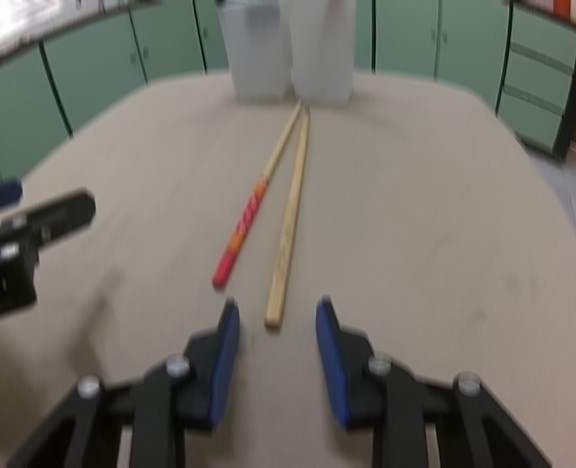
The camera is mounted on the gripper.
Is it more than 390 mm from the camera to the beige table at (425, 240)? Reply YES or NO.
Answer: NO
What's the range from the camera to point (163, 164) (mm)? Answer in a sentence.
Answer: The estimated depth of point (163, 164) from the camera is 247 mm.
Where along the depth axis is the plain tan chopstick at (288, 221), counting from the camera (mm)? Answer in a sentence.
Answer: The camera sees the plain tan chopstick at (288, 221) at a depth of 176 mm.
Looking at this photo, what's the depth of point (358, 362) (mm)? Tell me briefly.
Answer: Point (358, 362) has a depth from the camera of 84 mm.
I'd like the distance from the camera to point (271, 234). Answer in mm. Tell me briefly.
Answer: In camera coordinates, point (271, 234) has a depth of 174 mm.
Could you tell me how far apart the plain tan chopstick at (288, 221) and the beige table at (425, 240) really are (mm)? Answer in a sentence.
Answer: A straight line from the plain tan chopstick at (288, 221) to the beige table at (425, 240) would be 81 mm long.
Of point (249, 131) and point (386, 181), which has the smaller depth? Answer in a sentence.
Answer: Of point (249, 131) and point (386, 181), the lower depth value goes to point (386, 181).
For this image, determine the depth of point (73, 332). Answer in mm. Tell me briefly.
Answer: Point (73, 332) sits 128 mm from the camera.
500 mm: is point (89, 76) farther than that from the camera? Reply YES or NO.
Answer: YES
